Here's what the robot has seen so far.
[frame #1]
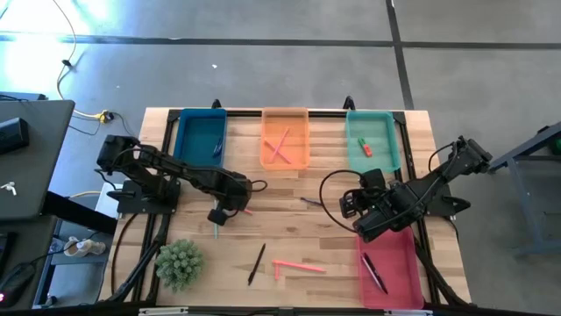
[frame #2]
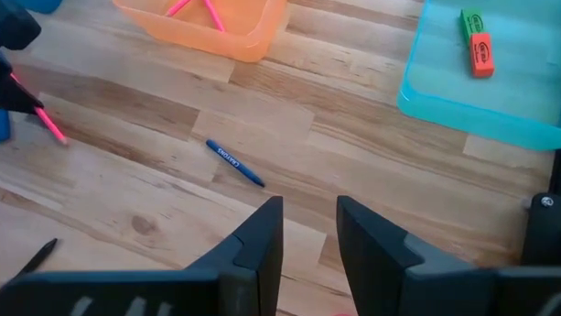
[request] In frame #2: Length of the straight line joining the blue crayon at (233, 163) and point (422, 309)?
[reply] They're about 11.9 inches apart.
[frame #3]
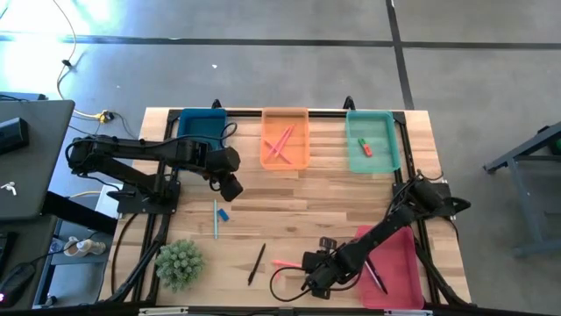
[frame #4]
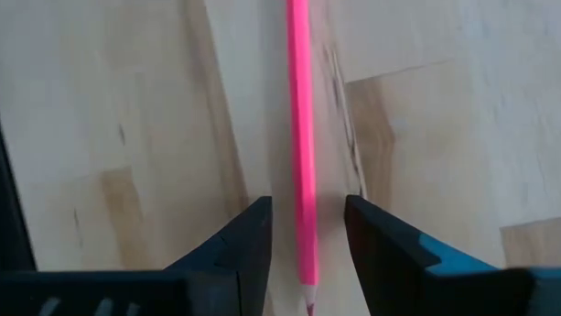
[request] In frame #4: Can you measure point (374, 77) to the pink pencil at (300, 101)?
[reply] I'd say 1.1 inches.
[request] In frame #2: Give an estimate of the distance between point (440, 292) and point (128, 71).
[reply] Straight line: 17.6 inches.
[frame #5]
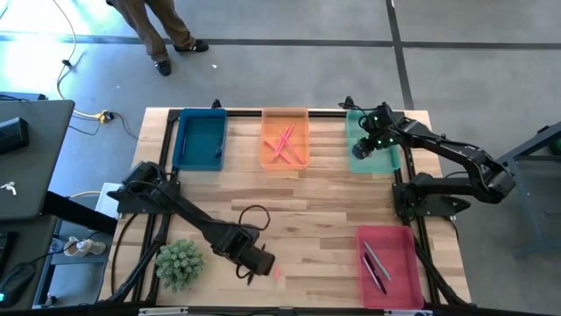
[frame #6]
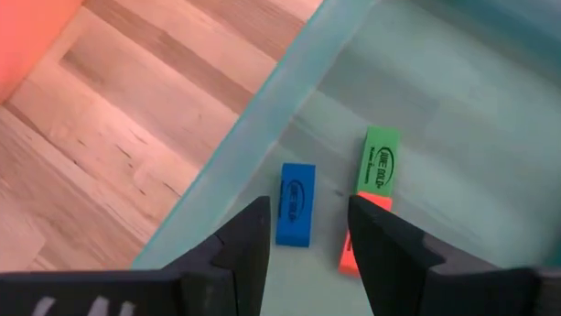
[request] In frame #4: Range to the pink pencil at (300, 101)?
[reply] 4.1 inches, roughly.
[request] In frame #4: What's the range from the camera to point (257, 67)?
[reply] About 4.2 inches from the camera.
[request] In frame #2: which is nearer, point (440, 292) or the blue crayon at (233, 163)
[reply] Point (440, 292), it seems.
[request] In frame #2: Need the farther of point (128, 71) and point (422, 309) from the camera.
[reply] Point (128, 71) is more distant.
